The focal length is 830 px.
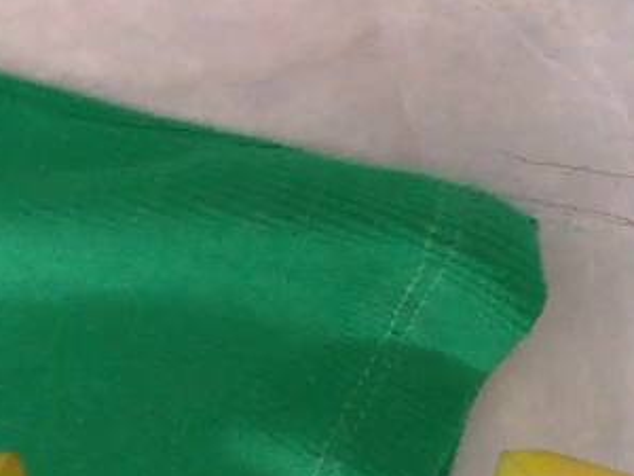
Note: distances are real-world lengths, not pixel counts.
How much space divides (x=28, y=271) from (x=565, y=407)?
0.086 metres

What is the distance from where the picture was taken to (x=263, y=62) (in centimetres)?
12.7

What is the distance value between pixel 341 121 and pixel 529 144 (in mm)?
28

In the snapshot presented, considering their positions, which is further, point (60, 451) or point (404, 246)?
point (60, 451)

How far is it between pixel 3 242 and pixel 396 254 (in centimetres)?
6.2

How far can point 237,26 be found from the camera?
127 mm

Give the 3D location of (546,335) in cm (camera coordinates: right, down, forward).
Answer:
(3.4, 1.4, 12.9)

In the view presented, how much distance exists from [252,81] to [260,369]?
4.5 cm

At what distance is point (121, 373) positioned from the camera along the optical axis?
0.136 meters

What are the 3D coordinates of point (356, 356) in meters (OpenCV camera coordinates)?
(0.006, 0.018, 0.129)

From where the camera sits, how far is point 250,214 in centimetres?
12.2

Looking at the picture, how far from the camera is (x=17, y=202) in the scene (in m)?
0.129

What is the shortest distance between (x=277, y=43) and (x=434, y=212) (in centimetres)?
3.5

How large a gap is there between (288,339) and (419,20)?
0.052m

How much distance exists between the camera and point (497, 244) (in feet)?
0.388

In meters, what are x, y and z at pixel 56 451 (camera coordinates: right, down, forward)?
(-0.045, 0.036, 0.140)

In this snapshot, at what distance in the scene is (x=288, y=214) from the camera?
0.398 ft

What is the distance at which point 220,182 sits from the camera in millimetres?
123

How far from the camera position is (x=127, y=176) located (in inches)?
4.98
